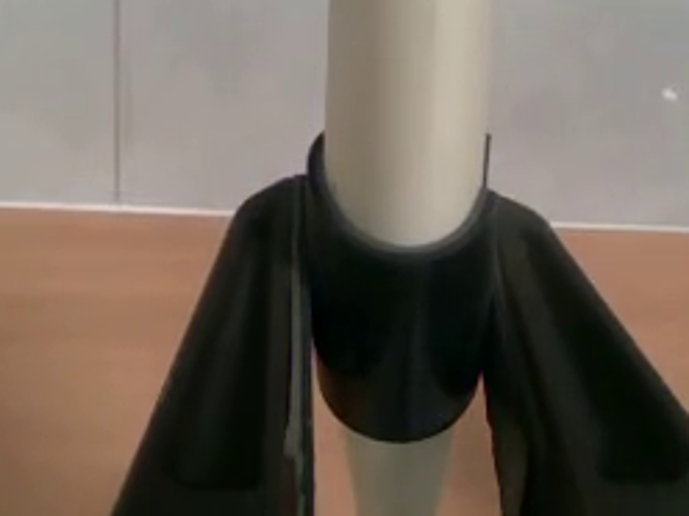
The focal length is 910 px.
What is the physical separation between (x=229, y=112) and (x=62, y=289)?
0.579ft

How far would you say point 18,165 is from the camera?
0.657 metres

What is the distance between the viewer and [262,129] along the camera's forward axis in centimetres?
67.3

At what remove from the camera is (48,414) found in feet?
1.709

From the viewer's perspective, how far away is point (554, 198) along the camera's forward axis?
2.496ft

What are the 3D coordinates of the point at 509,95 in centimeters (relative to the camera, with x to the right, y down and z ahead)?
(12.5, -12.5, 68.6)

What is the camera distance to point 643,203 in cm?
79.2

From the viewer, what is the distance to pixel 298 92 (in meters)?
0.656

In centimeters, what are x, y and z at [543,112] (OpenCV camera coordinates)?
(15.5, -11.5, 70.6)

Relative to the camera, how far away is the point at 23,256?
611 mm

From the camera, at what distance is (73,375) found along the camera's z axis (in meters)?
0.545

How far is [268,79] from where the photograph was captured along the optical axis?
64.5cm

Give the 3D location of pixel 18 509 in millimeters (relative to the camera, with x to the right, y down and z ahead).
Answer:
(-175, 134, 473)
